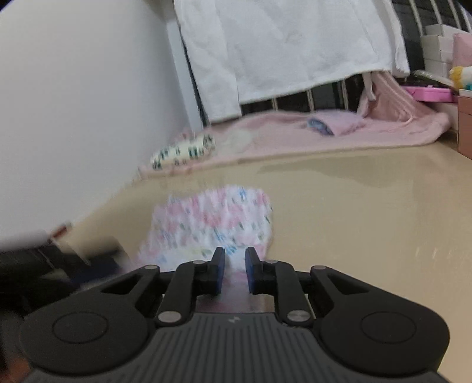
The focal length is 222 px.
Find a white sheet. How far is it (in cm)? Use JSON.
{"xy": [280, 44], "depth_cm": 57.8}
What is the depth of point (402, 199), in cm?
22.1
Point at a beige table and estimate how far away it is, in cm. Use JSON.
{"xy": [369, 212], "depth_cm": 22.0}
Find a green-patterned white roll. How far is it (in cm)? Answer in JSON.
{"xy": [183, 152], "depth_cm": 53.3}
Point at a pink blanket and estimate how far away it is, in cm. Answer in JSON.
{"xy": [295, 132], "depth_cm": 57.0}
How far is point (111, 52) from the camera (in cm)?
48.9
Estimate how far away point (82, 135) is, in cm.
43.6
